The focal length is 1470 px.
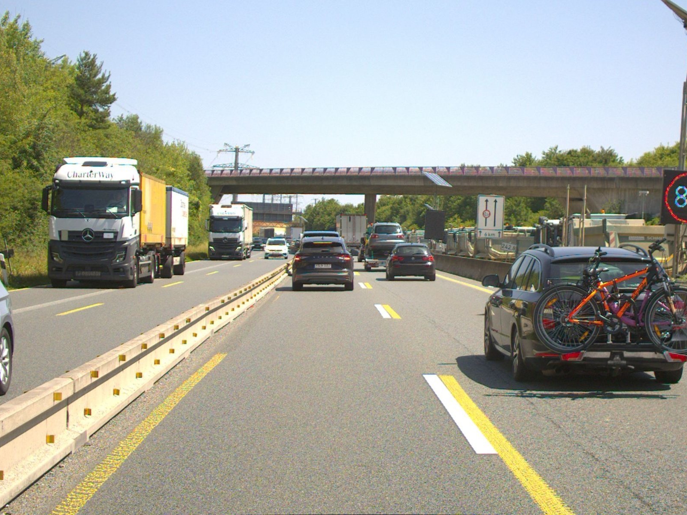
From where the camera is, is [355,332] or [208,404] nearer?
[208,404]

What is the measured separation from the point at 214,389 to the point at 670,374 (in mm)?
4434

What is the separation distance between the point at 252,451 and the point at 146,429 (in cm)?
135

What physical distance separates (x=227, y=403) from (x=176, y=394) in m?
0.89

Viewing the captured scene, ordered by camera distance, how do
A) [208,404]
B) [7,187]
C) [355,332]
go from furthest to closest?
[7,187]
[355,332]
[208,404]

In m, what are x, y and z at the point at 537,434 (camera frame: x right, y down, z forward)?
(1.53, 1.38, 11.57)

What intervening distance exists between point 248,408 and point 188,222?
43550 millimetres

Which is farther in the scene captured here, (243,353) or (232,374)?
(243,353)

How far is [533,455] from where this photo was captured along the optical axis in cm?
1043

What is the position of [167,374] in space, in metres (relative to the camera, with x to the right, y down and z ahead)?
(-1.78, 1.17, 14.92)

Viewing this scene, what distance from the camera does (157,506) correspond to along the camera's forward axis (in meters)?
8.29

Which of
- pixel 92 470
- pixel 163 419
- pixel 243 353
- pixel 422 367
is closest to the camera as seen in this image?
pixel 92 470

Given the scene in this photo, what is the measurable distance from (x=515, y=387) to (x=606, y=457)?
15.5ft

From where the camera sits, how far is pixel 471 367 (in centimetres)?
1713

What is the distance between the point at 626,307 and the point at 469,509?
5855 millimetres

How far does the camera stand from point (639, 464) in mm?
9917

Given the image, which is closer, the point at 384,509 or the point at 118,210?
the point at 384,509

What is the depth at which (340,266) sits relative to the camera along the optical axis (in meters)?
42.5

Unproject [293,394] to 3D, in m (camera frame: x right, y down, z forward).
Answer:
(-0.48, 1.31, 14.14)

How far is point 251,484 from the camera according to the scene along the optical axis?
905cm

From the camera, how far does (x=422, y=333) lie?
77.1 feet

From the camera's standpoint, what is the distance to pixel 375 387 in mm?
14895

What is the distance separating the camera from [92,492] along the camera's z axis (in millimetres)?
8695
